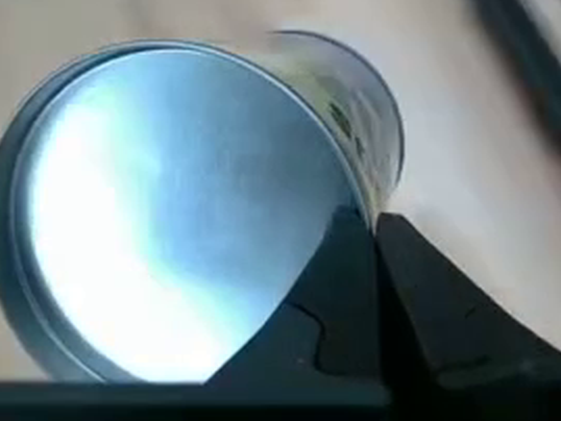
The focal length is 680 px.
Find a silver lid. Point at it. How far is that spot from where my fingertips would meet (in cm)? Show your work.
Where the fingertips would meet: pixel (357, 252), depth ~ 10.9 cm
Silver lid: pixel (182, 188), depth ~ 12.3 cm
Ahead = object depth - fingertip depth = 12.3 - 10.9 = 1.4 cm
Right of the fingertips ~ -3.0 cm
Down from the fingertips ~ -0.9 cm
Straight-line distance = sqrt(ahead**2 + right**2 + down**2) = sqrt(1.4**2 + (-3.0)**2 + (-0.9)**2) = 3.4 cm
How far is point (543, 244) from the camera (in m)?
0.34
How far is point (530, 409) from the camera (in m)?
0.05
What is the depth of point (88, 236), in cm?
12.5
